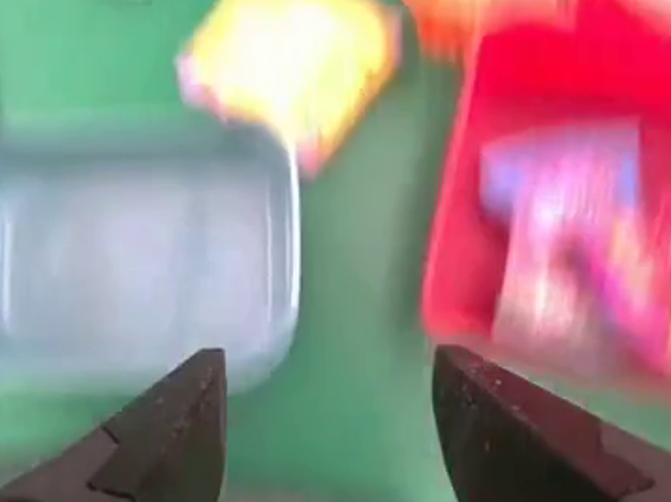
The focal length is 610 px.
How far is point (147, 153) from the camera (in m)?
0.27
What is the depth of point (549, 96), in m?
0.26
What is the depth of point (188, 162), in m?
0.27
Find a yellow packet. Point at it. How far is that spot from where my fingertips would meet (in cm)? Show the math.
Where the fingertips would meet: pixel (329, 386), depth ≈ 10.9 cm
Yellow packet: pixel (286, 64), depth ≈ 27.8 cm
Ahead = object depth - fingertip depth = 27.8 - 10.9 = 16.9 cm
Right of the fingertips ≈ -0.3 cm
Down from the fingertips ≈ -11.7 cm
Distance = √(ahead² + right² + down²) = √(16.9² + (-0.3)² + (-11.7)²) = 20.6 cm
